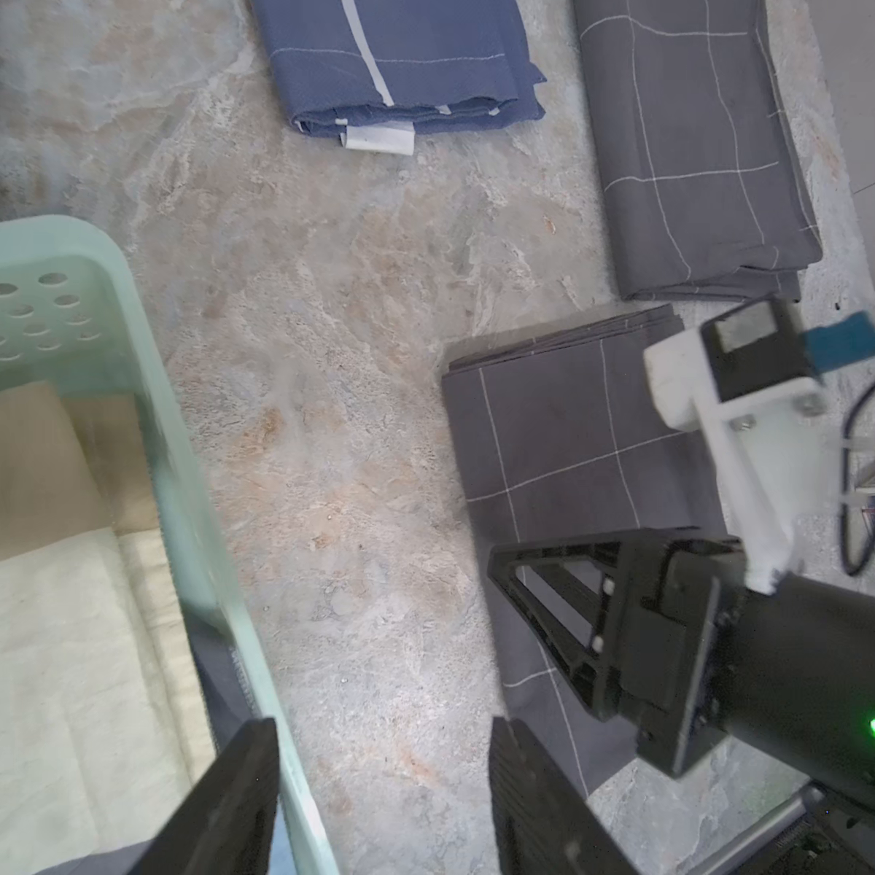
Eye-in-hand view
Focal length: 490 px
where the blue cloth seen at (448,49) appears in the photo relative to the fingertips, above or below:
above
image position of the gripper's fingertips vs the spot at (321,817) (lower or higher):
higher
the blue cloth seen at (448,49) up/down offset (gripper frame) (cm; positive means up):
15.2
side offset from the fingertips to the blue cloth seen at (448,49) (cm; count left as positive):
-3.1
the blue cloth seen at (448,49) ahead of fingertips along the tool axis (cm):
28.4
